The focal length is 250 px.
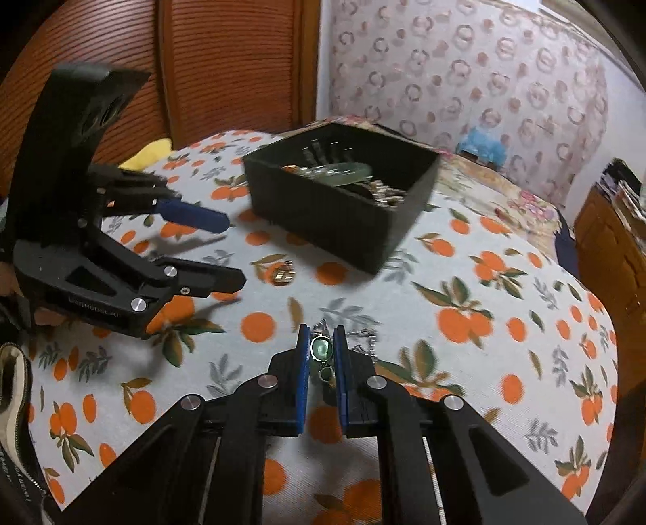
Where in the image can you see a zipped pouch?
(16,396)

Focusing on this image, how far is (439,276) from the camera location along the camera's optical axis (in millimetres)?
173

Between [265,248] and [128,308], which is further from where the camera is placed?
[265,248]

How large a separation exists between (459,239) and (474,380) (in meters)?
0.129

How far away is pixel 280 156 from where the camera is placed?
0.208 m

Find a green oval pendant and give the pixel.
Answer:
[322,349]

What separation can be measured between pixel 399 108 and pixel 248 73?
1.359 m

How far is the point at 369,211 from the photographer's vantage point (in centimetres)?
13.6

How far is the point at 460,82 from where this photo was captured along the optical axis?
1212mm

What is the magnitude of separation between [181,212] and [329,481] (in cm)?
19.3

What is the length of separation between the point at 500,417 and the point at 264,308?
0.167 meters

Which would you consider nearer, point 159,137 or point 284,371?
point 284,371

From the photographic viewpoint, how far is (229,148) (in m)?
0.331

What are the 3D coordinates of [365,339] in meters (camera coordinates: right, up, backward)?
(0.026, -0.039, -0.142)

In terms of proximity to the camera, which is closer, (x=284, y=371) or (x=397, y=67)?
(x=284, y=371)

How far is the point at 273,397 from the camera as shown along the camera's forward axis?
74 millimetres

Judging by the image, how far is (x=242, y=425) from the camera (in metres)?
0.059

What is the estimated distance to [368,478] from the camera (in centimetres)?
8.9

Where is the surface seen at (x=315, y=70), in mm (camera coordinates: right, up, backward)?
(-56, 1758, -1632)
